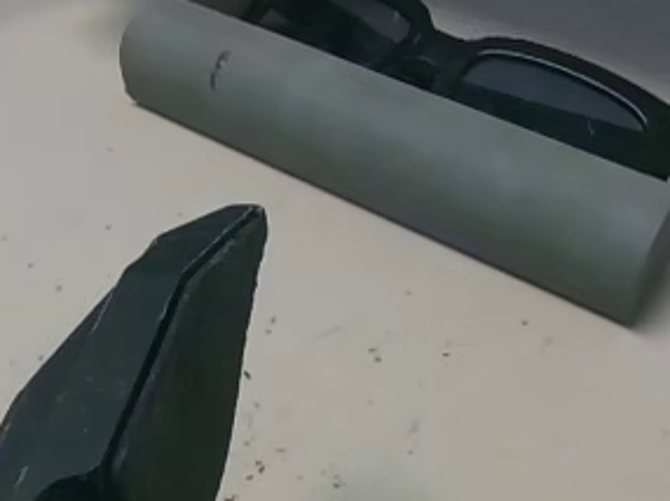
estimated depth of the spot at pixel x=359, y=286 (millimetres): 204
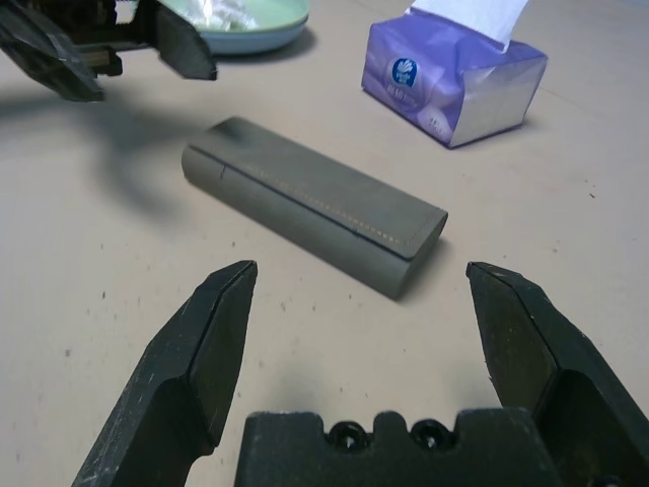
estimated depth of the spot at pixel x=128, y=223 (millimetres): 213
